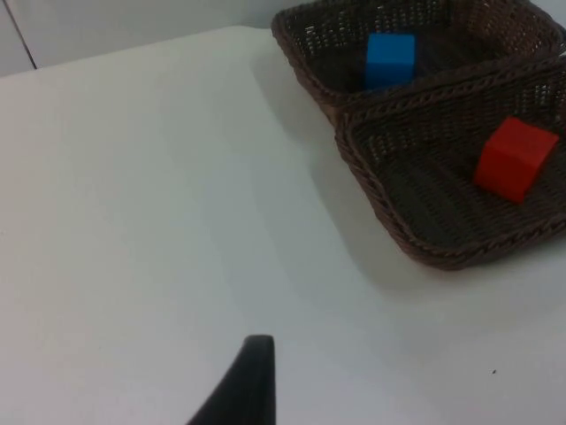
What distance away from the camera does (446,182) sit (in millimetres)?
526

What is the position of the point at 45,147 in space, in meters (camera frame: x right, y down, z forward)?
(-0.267, -0.083, 0.607)

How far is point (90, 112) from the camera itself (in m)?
0.65

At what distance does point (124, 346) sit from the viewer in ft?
1.46

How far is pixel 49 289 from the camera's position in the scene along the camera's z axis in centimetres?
48.4

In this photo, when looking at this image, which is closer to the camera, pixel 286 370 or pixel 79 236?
pixel 286 370

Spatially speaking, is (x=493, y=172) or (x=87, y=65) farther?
(x=87, y=65)

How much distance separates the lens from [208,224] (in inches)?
20.65

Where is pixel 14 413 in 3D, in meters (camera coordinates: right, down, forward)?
(-0.205, 0.143, 0.412)

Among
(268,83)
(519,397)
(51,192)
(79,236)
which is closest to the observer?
(519,397)

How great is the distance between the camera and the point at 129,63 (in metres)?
0.71

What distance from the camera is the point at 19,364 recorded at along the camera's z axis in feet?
1.44

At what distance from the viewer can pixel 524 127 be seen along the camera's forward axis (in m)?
0.50

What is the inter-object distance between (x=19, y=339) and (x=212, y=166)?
244mm

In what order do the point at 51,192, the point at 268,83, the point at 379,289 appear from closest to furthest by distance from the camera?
1. the point at 379,289
2. the point at 51,192
3. the point at 268,83

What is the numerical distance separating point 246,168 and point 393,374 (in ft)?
0.86

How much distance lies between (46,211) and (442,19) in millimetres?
522

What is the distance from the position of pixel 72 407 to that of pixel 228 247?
0.600 feet

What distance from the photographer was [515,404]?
1.311 feet

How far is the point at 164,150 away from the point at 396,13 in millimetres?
329

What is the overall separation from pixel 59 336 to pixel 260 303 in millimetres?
168

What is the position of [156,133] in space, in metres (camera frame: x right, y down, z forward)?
(-0.147, -0.101, 0.616)

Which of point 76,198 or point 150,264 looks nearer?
point 150,264
